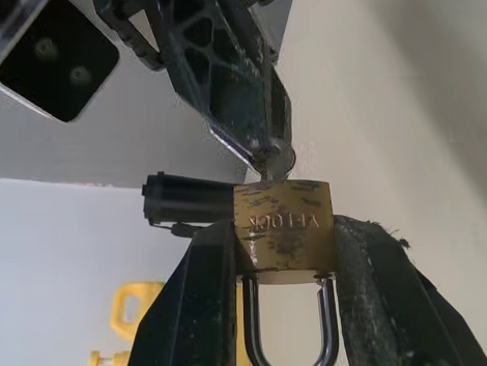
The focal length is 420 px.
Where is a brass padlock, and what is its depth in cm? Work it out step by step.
Position in the image: (284, 218)
Edges: (244, 288), (331, 282)
Size in the image = sqrt((331 - 244)**2 + (288 - 282)**2) = 87 px
Actual size ~ 2.1 cm
Depth = focal length * actual size / size in the image = 420 * 2.1 / 87 = 10.1 cm
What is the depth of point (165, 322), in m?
0.067
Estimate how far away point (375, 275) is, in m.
0.071
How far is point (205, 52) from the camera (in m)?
0.111
